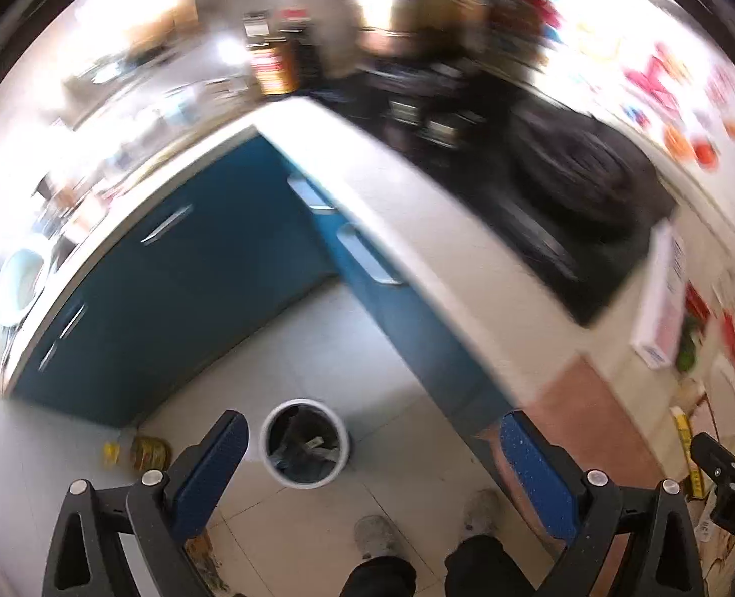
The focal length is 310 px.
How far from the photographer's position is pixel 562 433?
0.760 feet

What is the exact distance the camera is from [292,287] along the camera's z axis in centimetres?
112.9

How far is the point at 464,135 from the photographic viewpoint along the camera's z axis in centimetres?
43.0

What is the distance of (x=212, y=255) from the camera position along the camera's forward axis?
31.18 inches

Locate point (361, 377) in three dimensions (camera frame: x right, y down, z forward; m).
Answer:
(-0.020, 0.273, 1.040)

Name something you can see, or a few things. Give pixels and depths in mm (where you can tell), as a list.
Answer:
- white counter (449, 242): 344 mm
- oil bottle (145, 450): 882 mm
- blue cabinets (169, 292): 775 mm
- white box (658, 303)
- white trash bin (306, 444): 848 mm
- brown board (585, 423): 229 mm

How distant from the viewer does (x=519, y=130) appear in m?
0.370

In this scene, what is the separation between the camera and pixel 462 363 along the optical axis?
1.299 feet

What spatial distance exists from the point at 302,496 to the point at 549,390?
93.6 cm

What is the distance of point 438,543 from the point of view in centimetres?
73.9

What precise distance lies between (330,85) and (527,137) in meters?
0.452

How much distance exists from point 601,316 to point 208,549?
1397mm

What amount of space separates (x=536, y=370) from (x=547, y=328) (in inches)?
1.91

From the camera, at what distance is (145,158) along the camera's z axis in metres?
0.532

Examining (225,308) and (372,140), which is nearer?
(372,140)

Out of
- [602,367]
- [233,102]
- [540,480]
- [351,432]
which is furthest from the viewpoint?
[351,432]

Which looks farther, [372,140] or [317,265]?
[317,265]

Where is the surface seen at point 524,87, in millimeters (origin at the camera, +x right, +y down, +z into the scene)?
(356, -496, 515)
